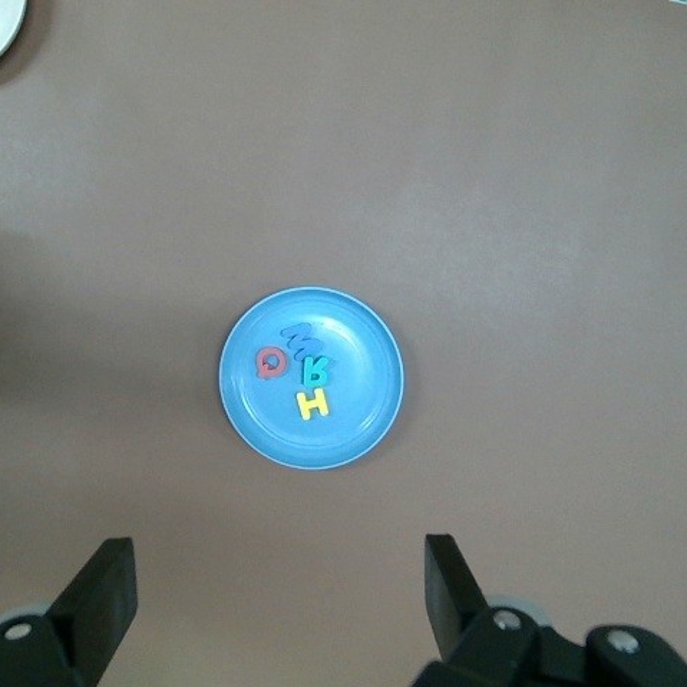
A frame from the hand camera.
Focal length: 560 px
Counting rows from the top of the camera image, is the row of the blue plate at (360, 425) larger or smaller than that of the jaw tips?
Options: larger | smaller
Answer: smaller
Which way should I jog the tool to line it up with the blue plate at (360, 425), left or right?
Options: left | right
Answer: right
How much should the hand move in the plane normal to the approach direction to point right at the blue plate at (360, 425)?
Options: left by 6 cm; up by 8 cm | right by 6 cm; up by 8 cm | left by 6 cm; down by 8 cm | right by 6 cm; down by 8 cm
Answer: right by 6 cm; down by 8 cm
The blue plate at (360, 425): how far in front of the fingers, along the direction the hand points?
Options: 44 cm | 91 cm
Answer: 44 cm
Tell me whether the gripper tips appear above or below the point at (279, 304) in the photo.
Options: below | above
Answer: below
